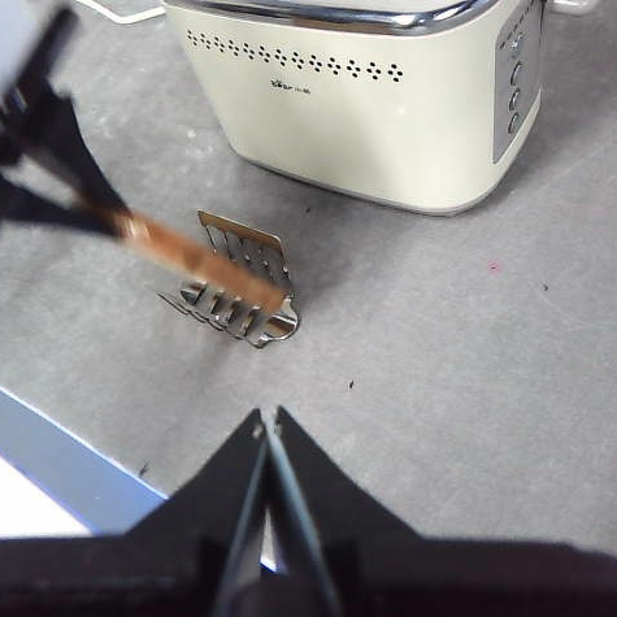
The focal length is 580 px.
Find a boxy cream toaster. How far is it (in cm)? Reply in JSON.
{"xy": [363, 111], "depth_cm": 37.7}
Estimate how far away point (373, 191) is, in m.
0.45
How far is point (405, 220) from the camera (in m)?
0.46
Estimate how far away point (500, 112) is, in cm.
37.8
